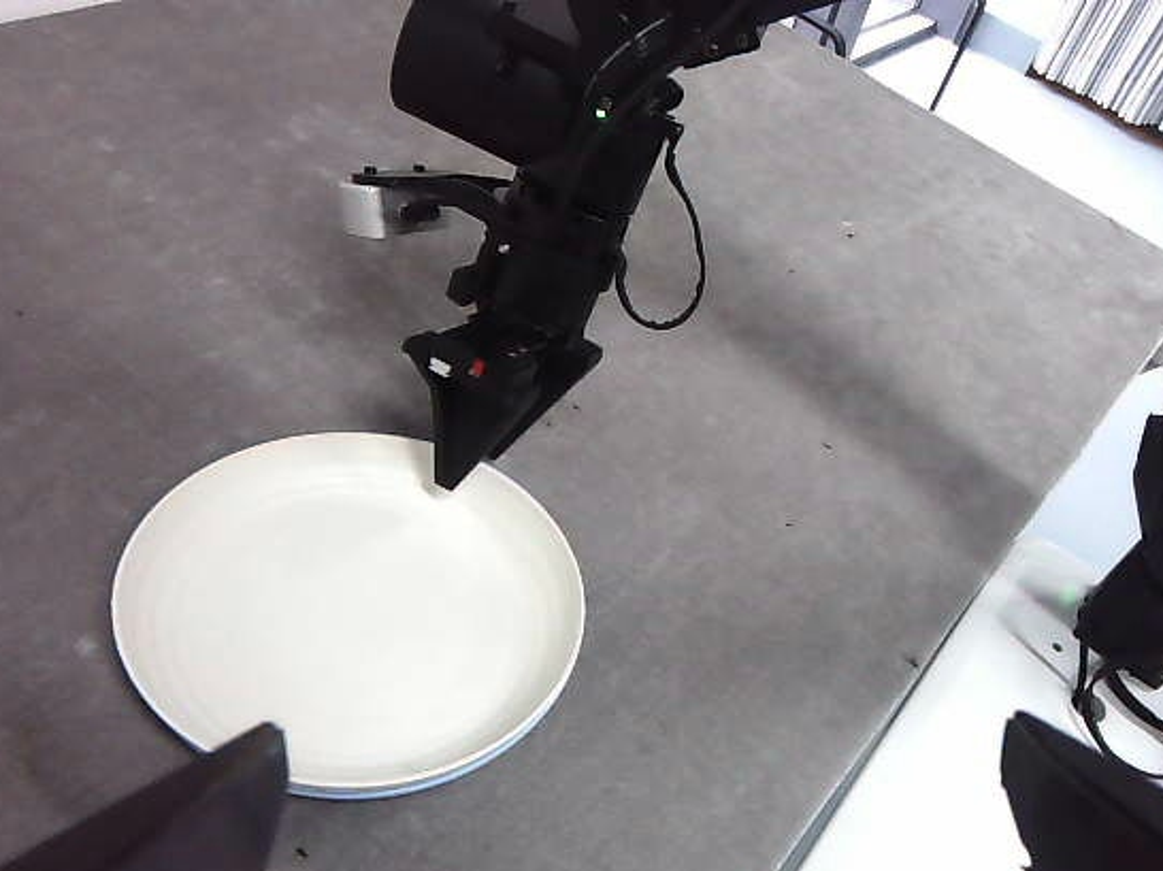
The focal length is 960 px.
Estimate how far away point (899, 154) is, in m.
0.92
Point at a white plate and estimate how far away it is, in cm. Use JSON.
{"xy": [341, 601], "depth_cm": 46.9}
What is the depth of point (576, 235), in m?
0.44
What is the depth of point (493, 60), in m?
0.38
